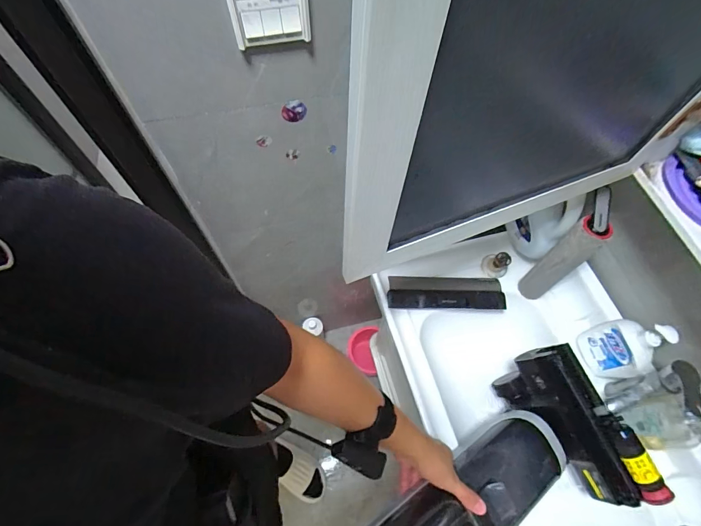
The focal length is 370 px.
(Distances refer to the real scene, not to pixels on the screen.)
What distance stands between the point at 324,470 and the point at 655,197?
123.4 cm

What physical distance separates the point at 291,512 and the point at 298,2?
56.23 inches

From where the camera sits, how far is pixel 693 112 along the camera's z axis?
0.458 metres

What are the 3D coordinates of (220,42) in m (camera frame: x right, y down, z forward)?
(-0.150, -0.255, 0.422)

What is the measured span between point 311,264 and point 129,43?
2.016ft

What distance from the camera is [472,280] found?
0.855m

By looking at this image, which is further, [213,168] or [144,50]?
[213,168]

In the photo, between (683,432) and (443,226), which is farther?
(683,432)

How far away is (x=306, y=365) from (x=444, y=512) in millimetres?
350

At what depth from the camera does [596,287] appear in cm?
79.4

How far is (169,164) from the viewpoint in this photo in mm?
556

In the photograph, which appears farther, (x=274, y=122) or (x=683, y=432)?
(x=683, y=432)

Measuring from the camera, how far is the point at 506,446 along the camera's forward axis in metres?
0.605

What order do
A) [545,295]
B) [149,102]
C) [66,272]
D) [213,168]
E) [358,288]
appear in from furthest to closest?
[358,288]
[545,295]
[213,168]
[149,102]
[66,272]

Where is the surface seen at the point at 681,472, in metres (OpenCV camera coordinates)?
(0.608, 0.386, 0.672)

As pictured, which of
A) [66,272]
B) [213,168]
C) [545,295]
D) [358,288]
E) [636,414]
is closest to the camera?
[66,272]

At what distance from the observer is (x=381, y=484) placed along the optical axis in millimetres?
1250

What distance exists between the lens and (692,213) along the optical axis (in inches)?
20.53

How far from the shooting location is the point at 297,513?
1246mm

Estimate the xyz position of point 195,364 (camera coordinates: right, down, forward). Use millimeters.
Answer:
(-131, 86, 309)

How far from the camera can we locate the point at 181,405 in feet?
1.023

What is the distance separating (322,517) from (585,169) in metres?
1.303

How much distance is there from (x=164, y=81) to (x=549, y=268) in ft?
2.400
